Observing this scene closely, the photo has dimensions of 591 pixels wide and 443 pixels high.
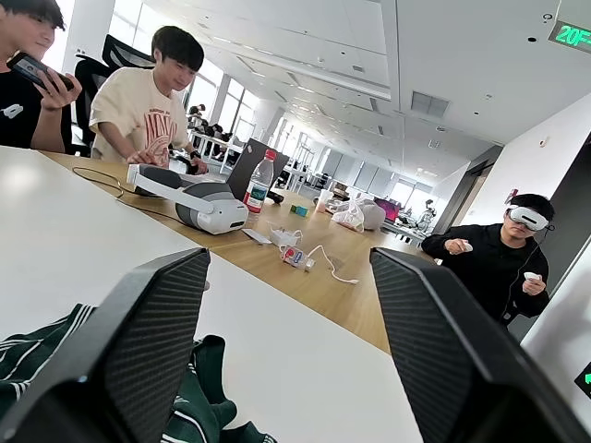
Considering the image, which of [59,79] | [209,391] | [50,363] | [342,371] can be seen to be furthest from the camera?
[59,79]

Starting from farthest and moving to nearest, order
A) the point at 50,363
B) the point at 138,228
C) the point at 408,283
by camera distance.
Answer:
the point at 138,228, the point at 408,283, the point at 50,363

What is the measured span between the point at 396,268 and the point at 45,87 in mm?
965

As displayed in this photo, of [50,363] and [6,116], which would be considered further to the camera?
[6,116]

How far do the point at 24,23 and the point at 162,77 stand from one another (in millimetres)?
422

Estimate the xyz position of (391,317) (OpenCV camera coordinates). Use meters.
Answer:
(0.030, 0.024, 0.085)

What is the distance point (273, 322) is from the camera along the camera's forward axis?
0.408m

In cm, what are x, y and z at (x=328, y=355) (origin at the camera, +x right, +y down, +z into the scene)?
(4.8, 16.1, 38.4)

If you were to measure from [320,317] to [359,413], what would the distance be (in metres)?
0.183

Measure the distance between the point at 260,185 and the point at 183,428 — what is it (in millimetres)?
722

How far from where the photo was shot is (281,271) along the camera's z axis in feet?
2.000

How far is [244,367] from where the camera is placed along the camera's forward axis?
0.303 meters

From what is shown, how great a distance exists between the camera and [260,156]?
0.898 metres

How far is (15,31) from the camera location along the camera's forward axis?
2.617 ft

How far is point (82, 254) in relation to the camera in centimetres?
37.7

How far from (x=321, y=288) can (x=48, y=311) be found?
0.455m

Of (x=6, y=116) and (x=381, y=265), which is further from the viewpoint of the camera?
(x=6, y=116)

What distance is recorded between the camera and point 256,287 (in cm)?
48.6

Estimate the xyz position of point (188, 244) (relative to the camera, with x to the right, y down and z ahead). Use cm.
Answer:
(-20.3, 1.2, 54.6)

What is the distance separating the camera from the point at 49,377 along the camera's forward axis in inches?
1.92

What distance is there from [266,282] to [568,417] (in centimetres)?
50.2

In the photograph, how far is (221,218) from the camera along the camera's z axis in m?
0.623

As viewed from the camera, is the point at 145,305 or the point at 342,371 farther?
the point at 342,371
